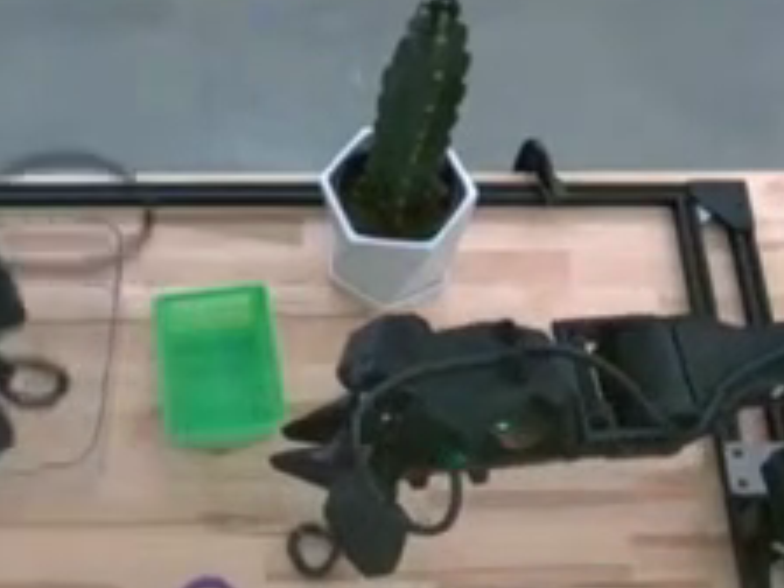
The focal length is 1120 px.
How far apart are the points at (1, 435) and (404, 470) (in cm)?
26.6
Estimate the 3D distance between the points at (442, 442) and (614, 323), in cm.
12.3
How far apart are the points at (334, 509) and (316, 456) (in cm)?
7.5
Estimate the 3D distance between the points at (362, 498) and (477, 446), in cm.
8.0
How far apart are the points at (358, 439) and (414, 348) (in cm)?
10.3
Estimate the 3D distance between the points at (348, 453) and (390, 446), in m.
0.027
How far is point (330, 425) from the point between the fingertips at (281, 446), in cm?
3.7
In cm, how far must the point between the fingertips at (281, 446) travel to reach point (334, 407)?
4.7
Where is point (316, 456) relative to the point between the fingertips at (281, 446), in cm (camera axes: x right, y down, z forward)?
2.1, 0.3, -4.7
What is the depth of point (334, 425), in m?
0.766
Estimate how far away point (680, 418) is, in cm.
62.2
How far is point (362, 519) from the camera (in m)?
0.652
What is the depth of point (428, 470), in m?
0.704
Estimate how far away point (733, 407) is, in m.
0.619
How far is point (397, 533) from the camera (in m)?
0.680
